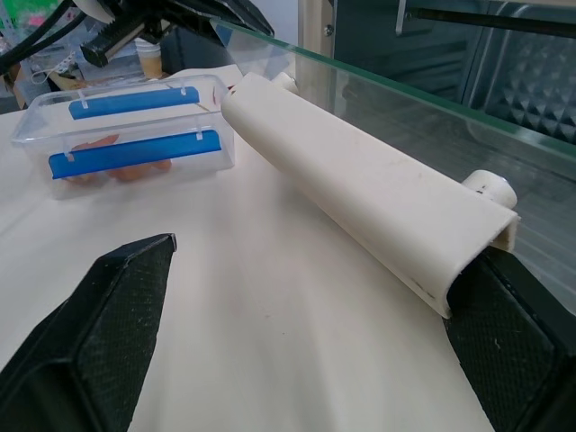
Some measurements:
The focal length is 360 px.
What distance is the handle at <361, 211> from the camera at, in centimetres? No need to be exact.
approx. 9 centimetres
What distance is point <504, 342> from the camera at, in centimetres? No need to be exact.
approx. 6 centimetres
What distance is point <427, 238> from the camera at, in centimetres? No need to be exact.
approx. 8 centimetres
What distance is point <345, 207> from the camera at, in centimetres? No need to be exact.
approx. 10 centimetres
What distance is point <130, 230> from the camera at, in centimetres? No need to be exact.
approx. 31 centimetres
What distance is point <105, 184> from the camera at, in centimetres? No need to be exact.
approx. 36 centimetres
